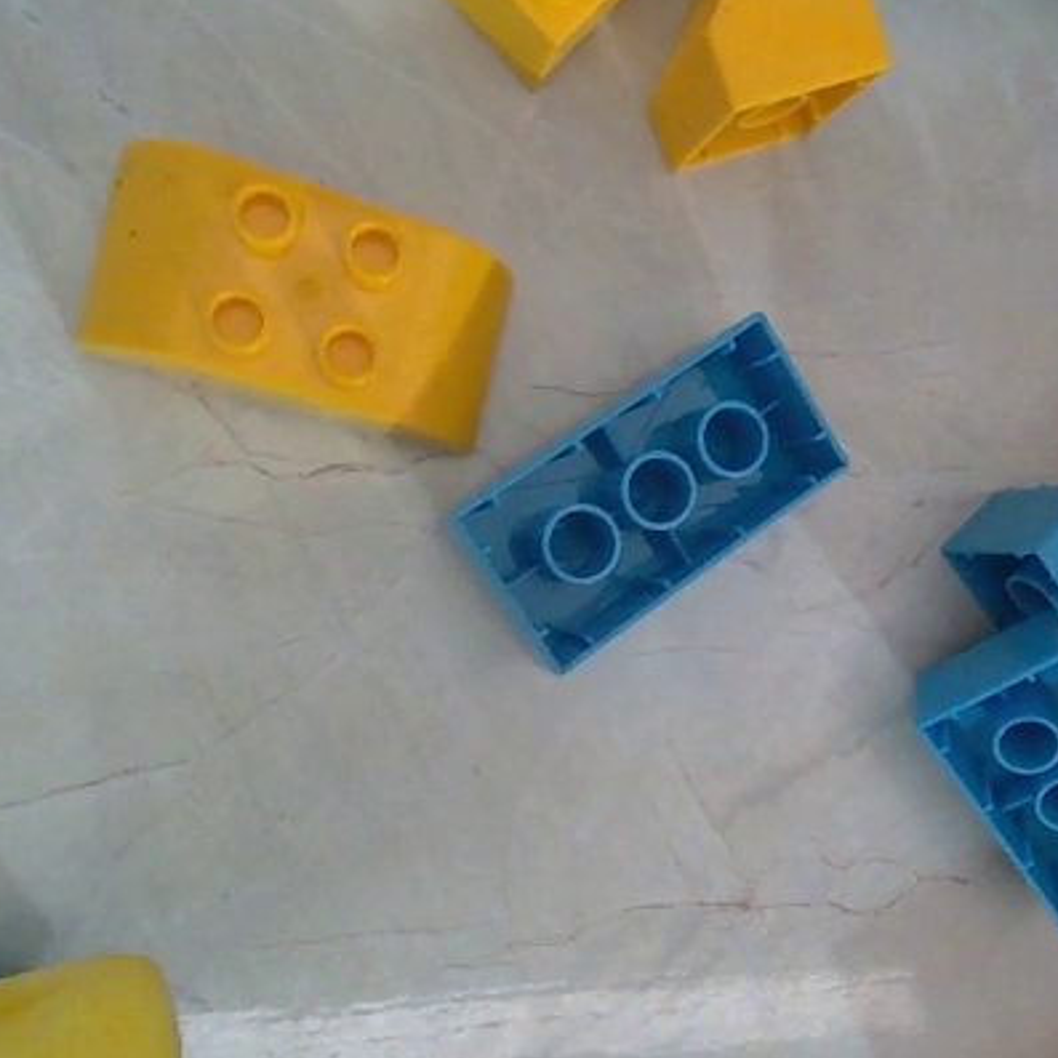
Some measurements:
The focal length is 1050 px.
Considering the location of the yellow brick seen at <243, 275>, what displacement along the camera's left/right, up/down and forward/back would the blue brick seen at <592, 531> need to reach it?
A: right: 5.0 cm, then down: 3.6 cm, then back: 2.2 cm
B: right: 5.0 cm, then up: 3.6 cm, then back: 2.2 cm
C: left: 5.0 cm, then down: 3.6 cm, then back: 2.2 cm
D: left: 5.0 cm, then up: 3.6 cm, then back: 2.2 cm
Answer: D
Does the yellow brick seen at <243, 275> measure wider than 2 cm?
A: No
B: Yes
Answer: B
